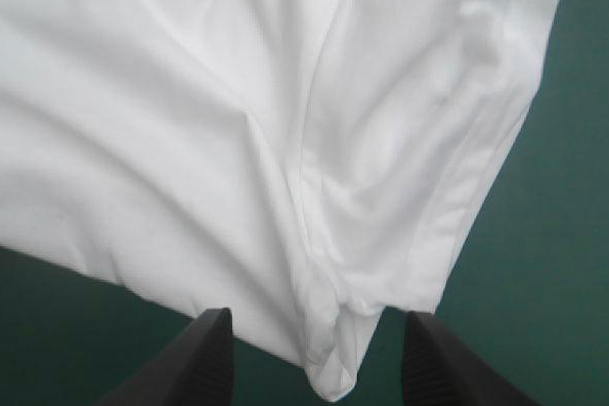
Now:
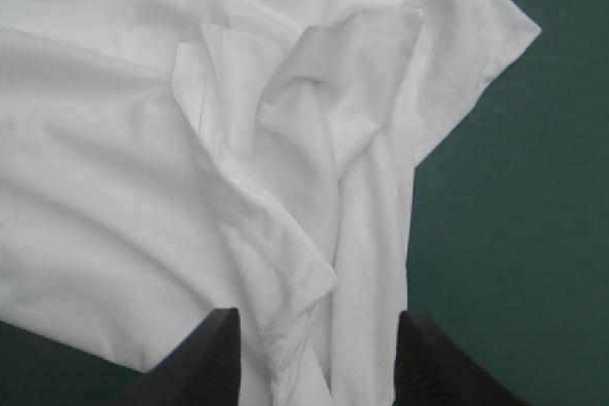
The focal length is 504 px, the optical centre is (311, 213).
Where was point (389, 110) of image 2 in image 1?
out of view
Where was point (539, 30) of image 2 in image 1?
out of view
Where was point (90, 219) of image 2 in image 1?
[42, 119]
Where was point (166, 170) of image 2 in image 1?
[122, 60]
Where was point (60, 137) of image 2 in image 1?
[6, 28]
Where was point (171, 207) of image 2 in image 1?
[129, 102]
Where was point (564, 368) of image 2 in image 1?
[579, 269]
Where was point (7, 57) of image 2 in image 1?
out of view
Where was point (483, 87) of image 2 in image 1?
out of view
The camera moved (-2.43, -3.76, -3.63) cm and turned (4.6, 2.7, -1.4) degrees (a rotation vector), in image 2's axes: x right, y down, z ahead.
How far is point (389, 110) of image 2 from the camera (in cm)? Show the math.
In image 1: out of view, so can't triangulate
Depth ≈ 30.8 cm
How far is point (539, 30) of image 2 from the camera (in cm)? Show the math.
In image 1: out of view, so can't triangulate
Depth ≈ 29.8 cm
